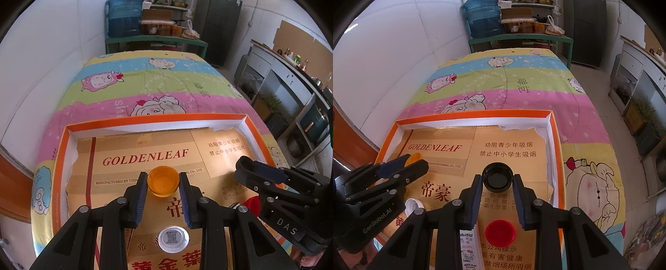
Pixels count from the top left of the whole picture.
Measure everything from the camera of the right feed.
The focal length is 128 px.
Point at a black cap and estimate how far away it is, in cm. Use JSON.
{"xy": [497, 179], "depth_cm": 12.5}
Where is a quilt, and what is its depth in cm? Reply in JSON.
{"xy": [541, 87], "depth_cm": 24.4}
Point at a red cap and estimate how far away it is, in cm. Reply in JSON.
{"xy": [500, 230], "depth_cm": 10.8}
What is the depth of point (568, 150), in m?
0.16
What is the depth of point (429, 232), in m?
0.06
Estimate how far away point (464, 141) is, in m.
0.19
